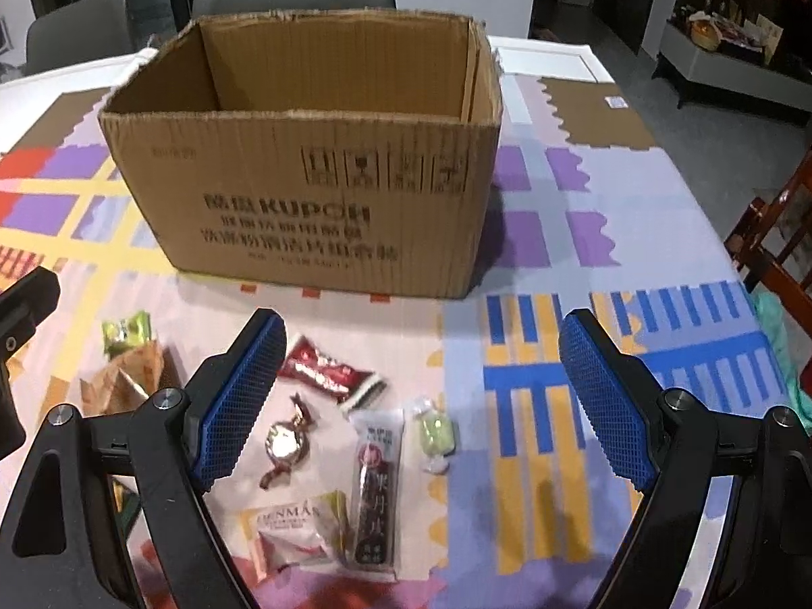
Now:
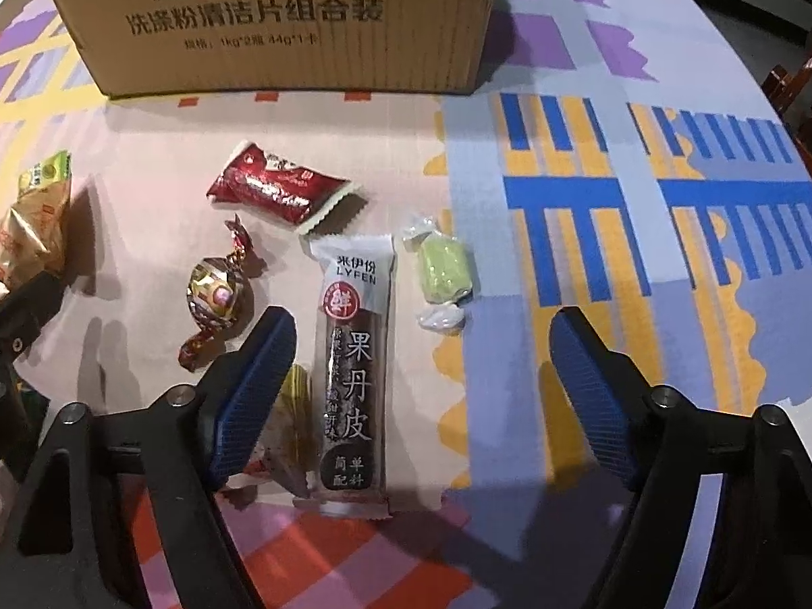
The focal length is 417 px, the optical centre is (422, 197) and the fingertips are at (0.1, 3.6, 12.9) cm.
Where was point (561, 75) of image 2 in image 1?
[537, 273]
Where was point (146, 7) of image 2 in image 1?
[218, 227]
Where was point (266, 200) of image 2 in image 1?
[318, 385]
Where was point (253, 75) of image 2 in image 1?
[300, 278]
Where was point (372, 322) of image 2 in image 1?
[389, 467]
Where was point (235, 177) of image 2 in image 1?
[295, 367]
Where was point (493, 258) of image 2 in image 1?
[470, 425]
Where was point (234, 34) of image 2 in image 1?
[288, 256]
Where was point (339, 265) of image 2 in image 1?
[369, 433]
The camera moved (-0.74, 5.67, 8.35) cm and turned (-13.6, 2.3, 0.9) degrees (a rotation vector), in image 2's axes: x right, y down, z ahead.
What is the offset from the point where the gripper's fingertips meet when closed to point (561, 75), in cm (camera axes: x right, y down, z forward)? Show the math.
In image 1: (537, 273)
Lens distortion: too large to triangulate
Depth by eye ~ 23.5 cm
Right of the camera ~ 8.4 cm
Down from the camera ~ -7.4 cm
From the fingertips = (right, down, depth) - fingertips = (8.4, -7.4, 23.5) - (0.1, 3.6, 12.9) = (8.3, -11.0, 10.6) cm
Between the fingers? no
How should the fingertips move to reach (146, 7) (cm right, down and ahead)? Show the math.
In image 1: (218, 227)
Lens distortion: too large to triangulate
Depth by eye ~ 15.4 cm
Right of the camera ~ -13.4 cm
Down from the camera ~ -9.2 cm
From the fingertips = (right, down, depth) - fingertips = (-13.4, -9.2, 15.4) - (0.1, 3.6, 12.9) = (-13.5, -12.8, 2.5) cm
Between the fingers? no
